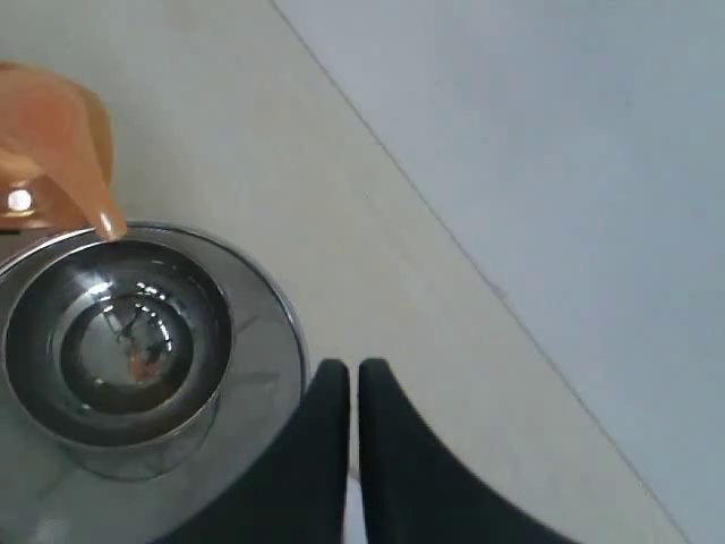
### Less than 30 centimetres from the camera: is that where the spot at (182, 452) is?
No

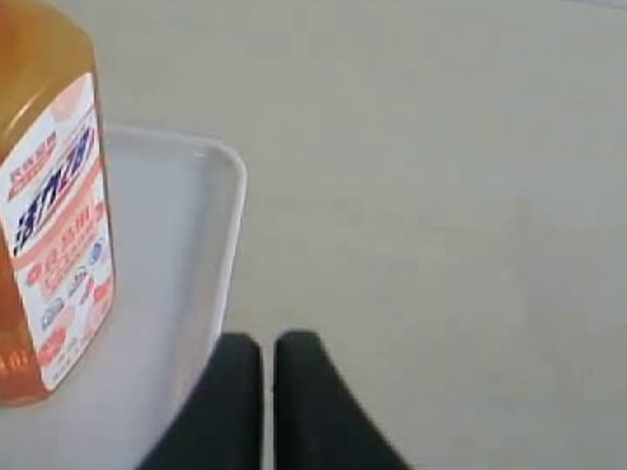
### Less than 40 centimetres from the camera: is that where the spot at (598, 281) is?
No

